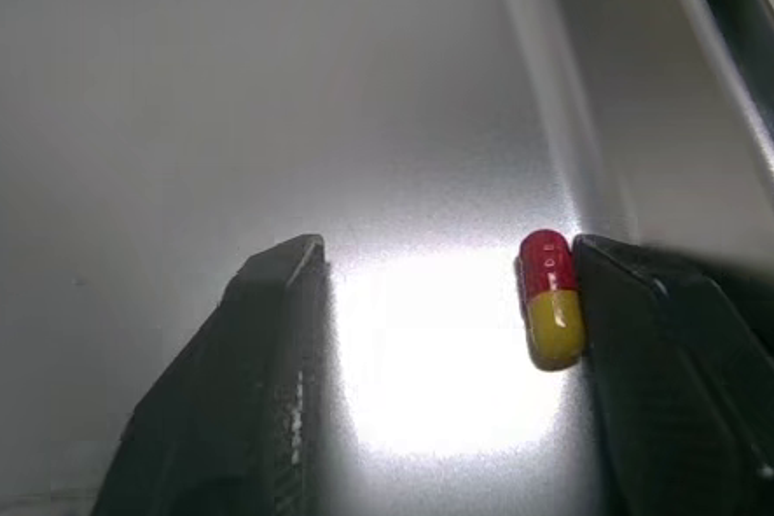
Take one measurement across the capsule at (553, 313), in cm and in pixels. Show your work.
Real size ~ 1.9 cm
Endpoints: (540, 232), (563, 366)
Apparent size = sqrt((563 - 540)**2 + (366 - 232)**2) = 136 px
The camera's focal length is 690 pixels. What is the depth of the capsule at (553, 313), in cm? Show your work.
Depth = focal length * real size / apparent size = 690 * 1.9 / 136 = 9.6 cm
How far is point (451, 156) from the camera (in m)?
0.119
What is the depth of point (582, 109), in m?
0.116
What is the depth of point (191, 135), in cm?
12.3
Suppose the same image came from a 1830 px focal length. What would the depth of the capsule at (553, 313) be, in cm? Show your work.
Depth = focal length * real size / apparent size = 1830 * 1.9 / 136 = 25.6 cm
